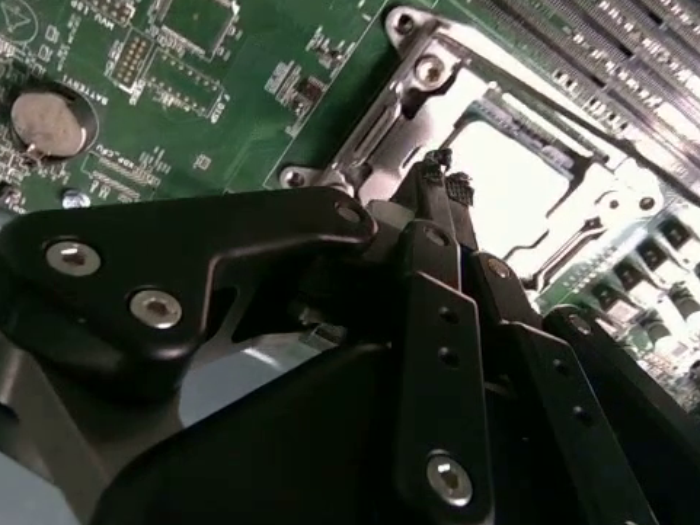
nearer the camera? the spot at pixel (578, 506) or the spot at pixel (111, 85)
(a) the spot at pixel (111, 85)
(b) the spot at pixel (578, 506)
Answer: b
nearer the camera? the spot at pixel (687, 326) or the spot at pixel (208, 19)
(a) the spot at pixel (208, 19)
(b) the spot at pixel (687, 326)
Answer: a
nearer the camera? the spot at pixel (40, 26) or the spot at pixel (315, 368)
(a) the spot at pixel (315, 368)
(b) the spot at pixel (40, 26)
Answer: a
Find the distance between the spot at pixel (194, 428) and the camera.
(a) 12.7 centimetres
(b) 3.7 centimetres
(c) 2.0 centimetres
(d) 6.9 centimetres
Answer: d
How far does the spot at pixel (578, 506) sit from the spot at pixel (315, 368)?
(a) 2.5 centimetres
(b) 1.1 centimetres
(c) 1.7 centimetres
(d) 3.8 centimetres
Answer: d
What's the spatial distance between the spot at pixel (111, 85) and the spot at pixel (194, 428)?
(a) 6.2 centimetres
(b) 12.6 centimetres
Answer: b
